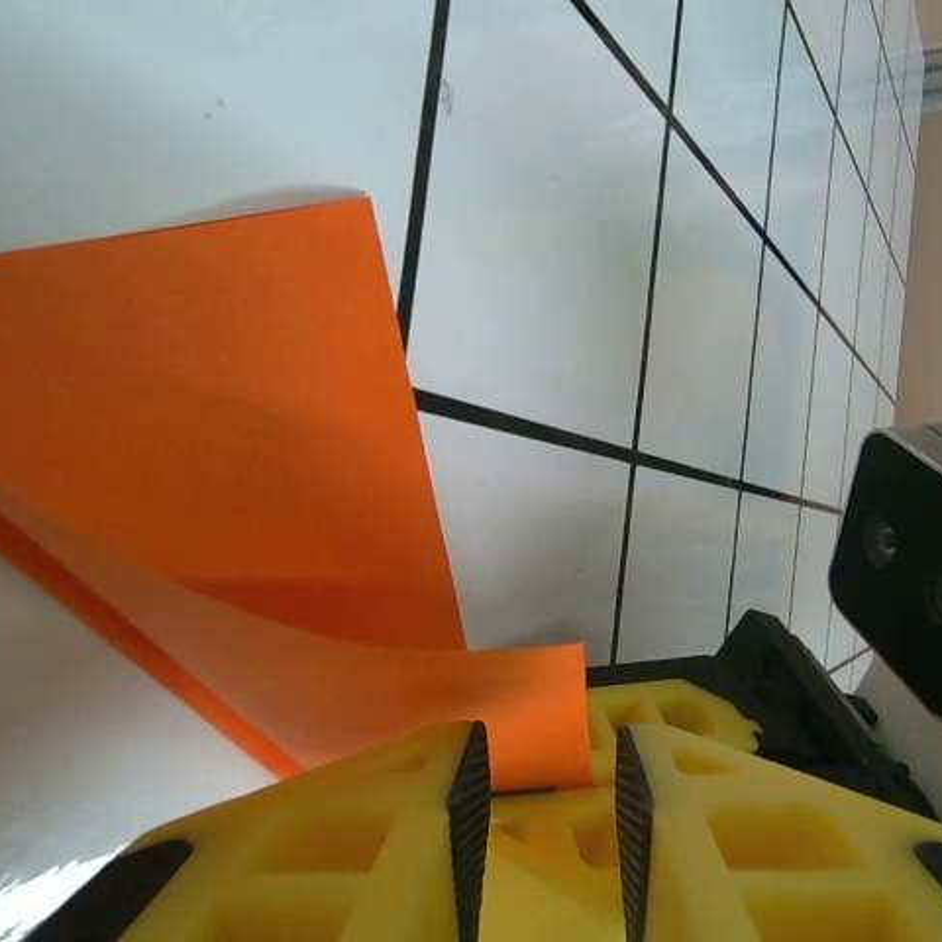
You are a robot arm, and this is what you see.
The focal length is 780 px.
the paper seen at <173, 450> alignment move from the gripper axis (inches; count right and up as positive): (-2.0, 1.2)
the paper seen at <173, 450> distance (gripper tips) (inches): 2.5
